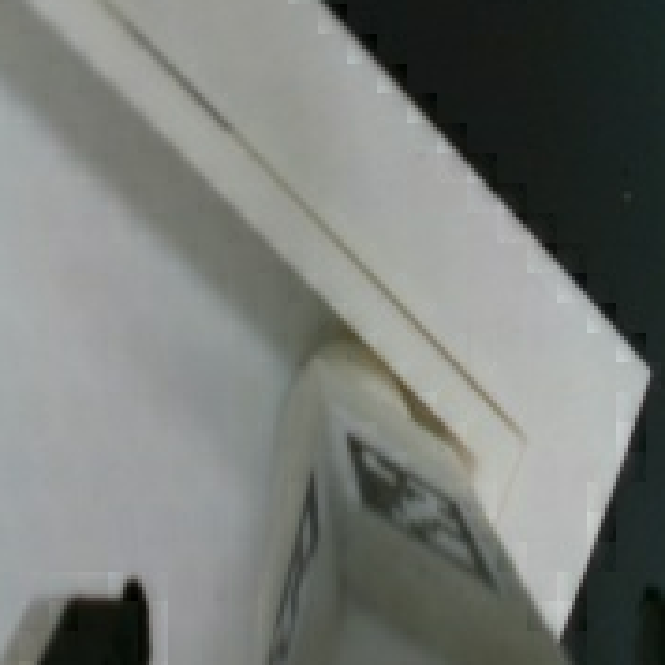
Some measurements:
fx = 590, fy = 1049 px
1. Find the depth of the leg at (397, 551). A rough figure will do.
Approx. 73 millimetres.
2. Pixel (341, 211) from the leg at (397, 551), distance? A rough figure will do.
Approx. 50 millimetres.
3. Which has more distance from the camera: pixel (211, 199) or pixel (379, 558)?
Pixel (211, 199).
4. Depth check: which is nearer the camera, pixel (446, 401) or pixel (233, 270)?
Pixel (446, 401).
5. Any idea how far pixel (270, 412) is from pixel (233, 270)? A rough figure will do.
Approx. 21 millimetres.
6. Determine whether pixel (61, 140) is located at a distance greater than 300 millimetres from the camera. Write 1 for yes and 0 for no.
0
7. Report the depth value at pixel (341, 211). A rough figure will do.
Approx. 114 millimetres.
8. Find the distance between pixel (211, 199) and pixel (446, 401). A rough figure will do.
Approx. 60 millimetres.
